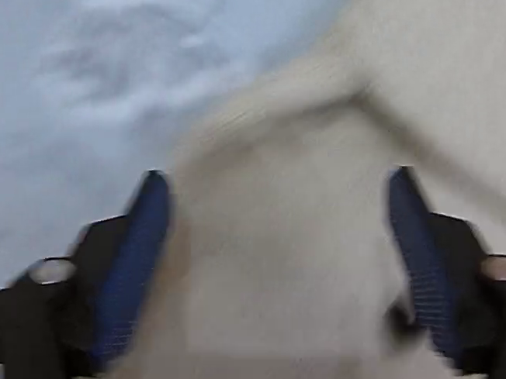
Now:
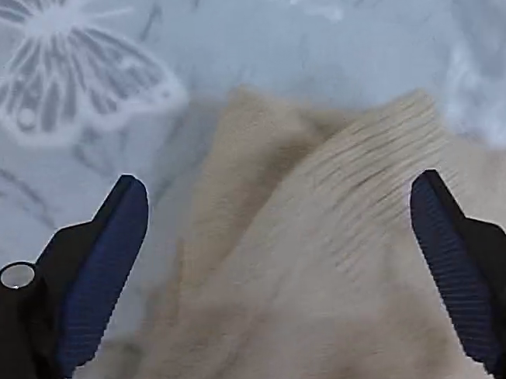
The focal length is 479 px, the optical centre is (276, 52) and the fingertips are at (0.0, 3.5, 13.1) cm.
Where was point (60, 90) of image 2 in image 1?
[120, 61]
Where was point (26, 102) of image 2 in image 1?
[83, 71]
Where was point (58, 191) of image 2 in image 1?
[114, 167]
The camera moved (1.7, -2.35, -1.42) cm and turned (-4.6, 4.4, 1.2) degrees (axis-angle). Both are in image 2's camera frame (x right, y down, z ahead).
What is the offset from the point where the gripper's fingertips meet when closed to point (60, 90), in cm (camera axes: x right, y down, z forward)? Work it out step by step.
Match in image 1: (120, 61)
Lens distortion: large, but it mostly cancels out here
Corrected for the turn = (120, 61) rotated by (4.6, -4.4, -1.2) degrees = (78, 26)
Parallax in y = 26 − 90 = -64 px
Pixels from centre = 26 − 52 = -26 px
Depth = (focal length × move down − pixels from centre × move ahead) ÷ parallax = (479 × (-2.35) − (-26) × (-1.42)) ÷ (-64) = (-1125.65 − 36.92) ÷ (-64) = -1162.57 ÷ (-64) = 18.2 cm
Right of the camera ≈ -8.9 cm
Down from the camera ≈ 1.6 cm
Offset = (right, down, depth) − fingertips = (-8.9, 1.6, 18.2) − (0.0, 3.5, 13.1) = (-8.9, -1.9, 5.1) cm
Between the fingers? no
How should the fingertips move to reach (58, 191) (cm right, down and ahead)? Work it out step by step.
Match in image 1: (114, 167)
Lens distortion: too large to triangulate
Depth ≈ 15.5 cm
Right of the camera ≈ -7.9 cm
Down from the camera ≈ 5.0 cm
Offset = (right, down, depth) − fingertips = (-7.9, 5.0, 15.5) − (0.0, 3.5, 13.1) = (-7.9, 1.5, 2.4) cm
Between the fingers? no
